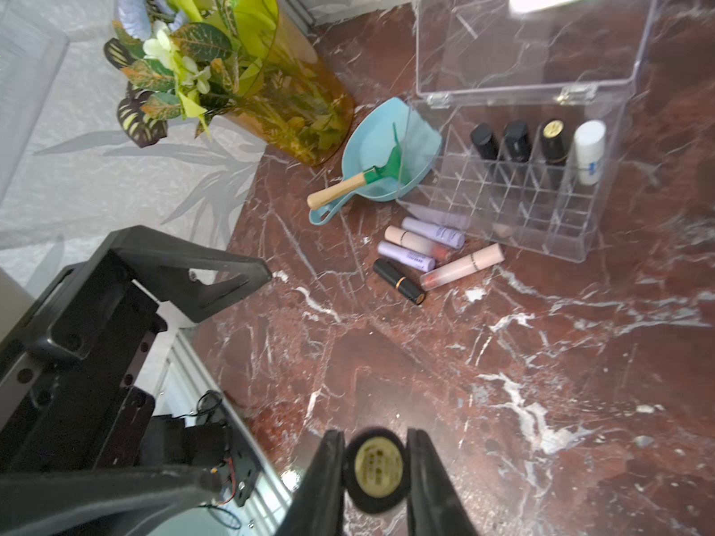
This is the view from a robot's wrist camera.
As seen in the photo, which lies farther from the camera: pixel (458, 285) or pixel (296, 371)?

Pixel (296, 371).

Pixel (52, 129) closer than 30in to the lens?

Yes.

Less than 8in between the lens and pixel (318, 253)?

No.

I'd like the distance from the camera to pixel (554, 127).

Around 9.1in.

Which of pixel (108, 371) and pixel (661, 445) is at the greater distance from the camera?

Pixel (661, 445).

Determine the distance from pixel (318, 253) to pixel (52, 129).

Around 18.4in.

